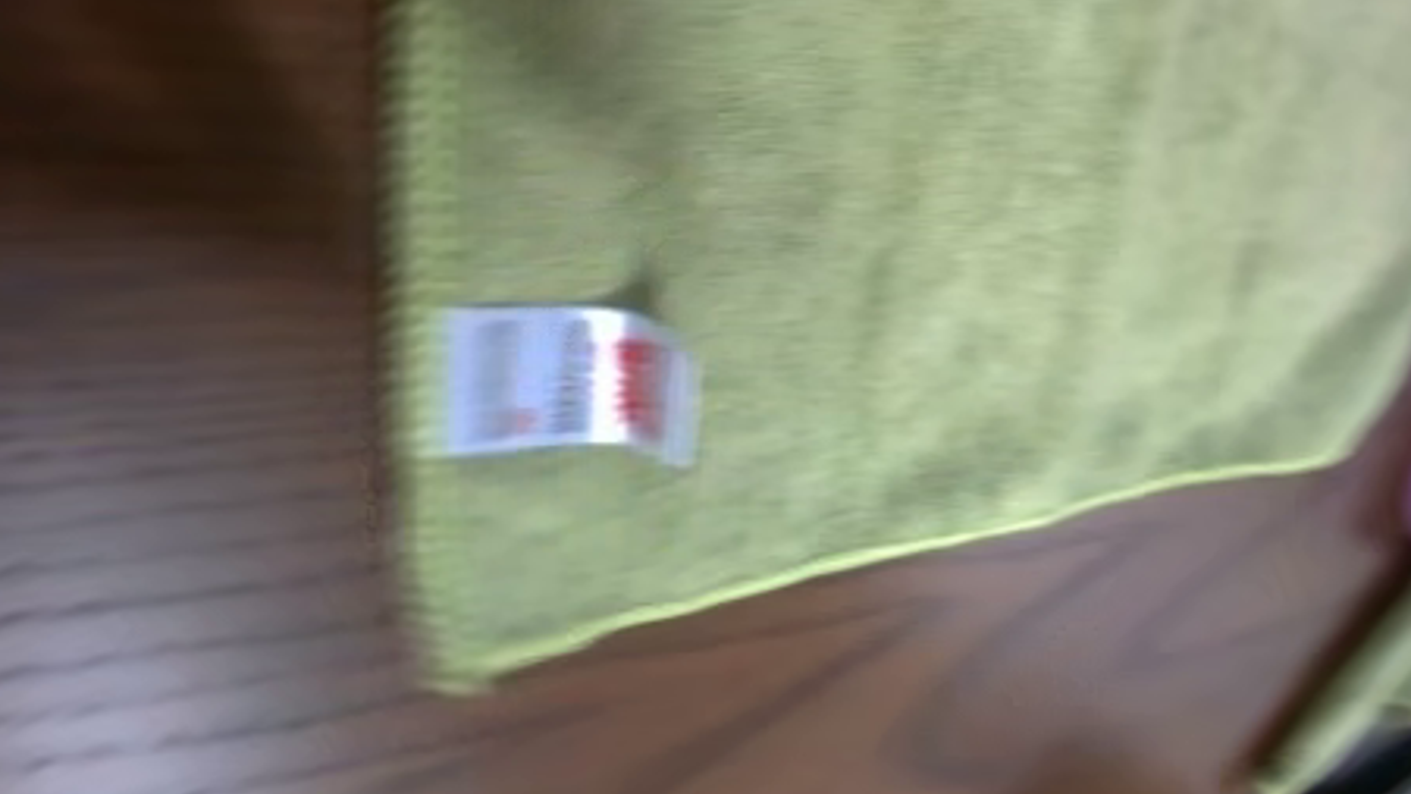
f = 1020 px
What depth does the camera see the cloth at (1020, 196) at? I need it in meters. Roughly 0.193 meters.
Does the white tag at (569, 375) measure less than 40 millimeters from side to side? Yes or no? Yes.
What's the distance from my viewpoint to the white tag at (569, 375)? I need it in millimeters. It's about 149 millimeters away.
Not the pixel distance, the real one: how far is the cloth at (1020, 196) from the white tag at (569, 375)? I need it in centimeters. Approximately 9.9 centimeters.
